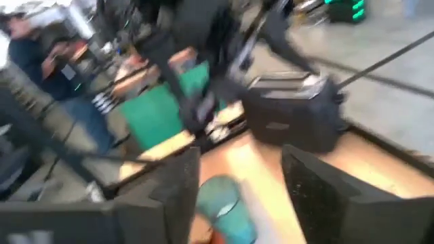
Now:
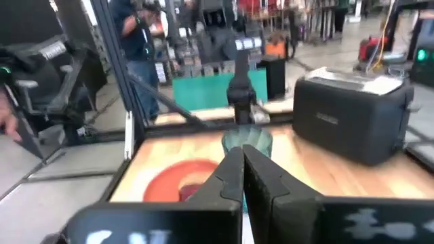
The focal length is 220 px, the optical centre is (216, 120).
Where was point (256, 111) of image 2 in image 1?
[213, 130]
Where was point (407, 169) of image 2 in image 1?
[355, 145]
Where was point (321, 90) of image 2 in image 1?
[263, 103]
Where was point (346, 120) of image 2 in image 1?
[294, 124]
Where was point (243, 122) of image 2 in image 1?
[206, 145]
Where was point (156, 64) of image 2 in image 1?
[95, 99]
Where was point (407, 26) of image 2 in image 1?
out of view
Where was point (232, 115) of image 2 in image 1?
[193, 139]
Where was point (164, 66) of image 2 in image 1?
[105, 95]
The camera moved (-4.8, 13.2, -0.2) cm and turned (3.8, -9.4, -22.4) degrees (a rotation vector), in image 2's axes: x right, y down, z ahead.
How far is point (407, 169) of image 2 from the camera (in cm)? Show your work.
Same point in image 1: (355, 145)
Lens distortion: small
Without the rotation = (355, 145) rotated by (-3.8, 9.4, 22.4) degrees = (387, 230)
Disparity in y = 230 − 169 = 61 px
Pixels from centre = 230 − 120 = 110 px
Depth = (focal length × move down − pixels from centre × move ahead) ÷ disparity = (220 × 13.2 − 110 × (-0.2)) ÷ 61 = (2904 − (-22)) ÷ 61 = 2926 ÷ 61 = 48.0 cm
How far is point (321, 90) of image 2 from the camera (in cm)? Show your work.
Same point in image 1: (263, 103)
Lens distortion: small
Without the rotation = (263, 103) rotated by (-3.8, 9.4, 22.4) degrees = (302, 144)
Disparity in y = 144 − 90 = 54 px
Pixels from centre = 144 − 120 = 24 px
Depth = (focal length × move down − pixels from centre × move ahead) ÷ disparity = (220 × 13.2 − 24 × (-0.2)) ÷ 54 = (2904 − (-4.8)) ÷ 54 = 2908.8 ÷ 54 = 53.9 cm
